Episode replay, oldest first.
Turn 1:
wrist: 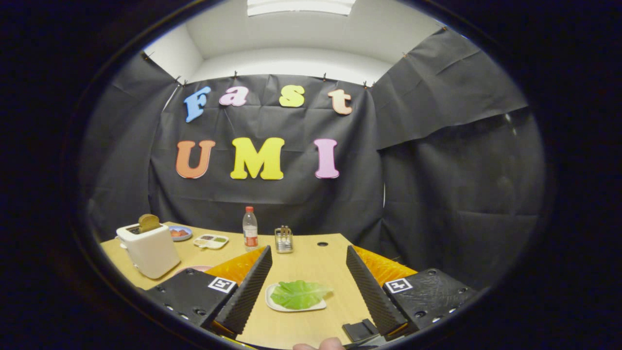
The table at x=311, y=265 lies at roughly 500mm from the camera.
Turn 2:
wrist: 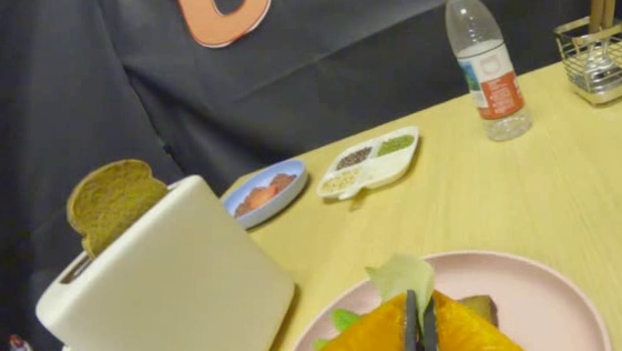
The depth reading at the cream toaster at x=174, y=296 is 238mm.
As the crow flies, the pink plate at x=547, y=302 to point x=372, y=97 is 705mm.
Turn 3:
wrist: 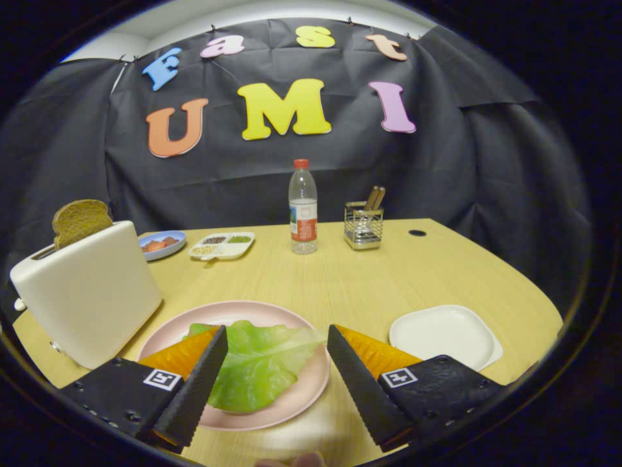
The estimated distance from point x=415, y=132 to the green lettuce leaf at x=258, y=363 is 1025mm.
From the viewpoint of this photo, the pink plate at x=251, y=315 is 253mm away.
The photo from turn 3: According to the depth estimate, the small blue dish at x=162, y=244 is 491mm from the camera.
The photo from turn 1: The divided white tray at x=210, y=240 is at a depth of 563mm.
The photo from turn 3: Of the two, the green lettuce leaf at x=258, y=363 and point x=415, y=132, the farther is point x=415, y=132.
